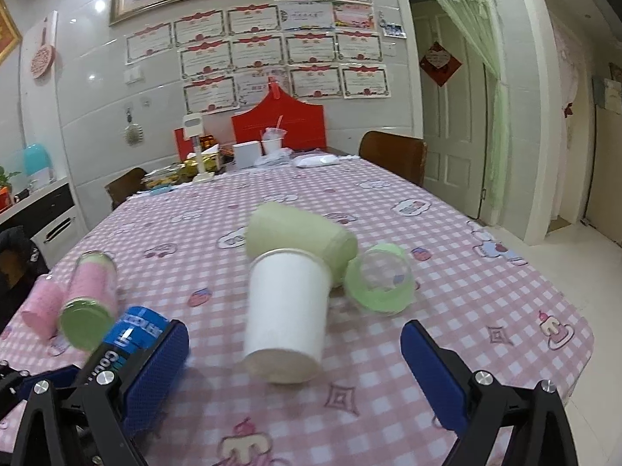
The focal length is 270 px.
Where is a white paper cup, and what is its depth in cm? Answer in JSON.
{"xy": [289, 281], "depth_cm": 19.4}
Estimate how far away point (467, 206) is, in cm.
196.8
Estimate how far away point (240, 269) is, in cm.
33.1
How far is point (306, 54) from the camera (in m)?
1.089
